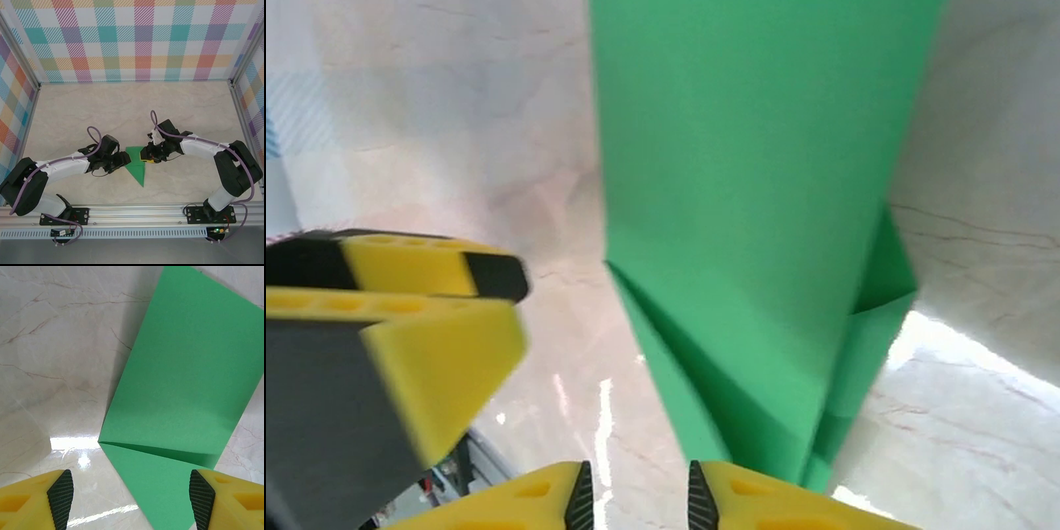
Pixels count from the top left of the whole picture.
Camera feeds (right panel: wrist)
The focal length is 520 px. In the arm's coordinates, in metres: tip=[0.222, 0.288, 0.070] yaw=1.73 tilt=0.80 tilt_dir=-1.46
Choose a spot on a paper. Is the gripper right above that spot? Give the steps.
Paper: pixel (757, 171)
Going straight down, the gripper lands at: (807, 362)
Error right in the image ~ -0.019 m
Error up in the image ~ 0.045 m
Image right, in the arm's axes = (cos(yaw), sin(yaw)) = (cos(1.73), sin(1.73)) = (-0.159, 0.987)
Image up, in the arm's axes = (-sin(yaw), cos(yaw)) = (-0.987, -0.159)
Move = error right * image right + error up * image up = -0.019 * (-0.159, 0.987) + 0.045 * (-0.987, -0.159) = (-0.041, -0.026) m
Goal = tip + move = (0.222, 0.288) + (-0.041, -0.026) = (0.181, 0.262) m
Length of the move = sqrt((-0.041)**2 + (-0.026)**2) = 0.049 m
Lined up (within 0.02 m)? 0.049 >= 0.02, so no
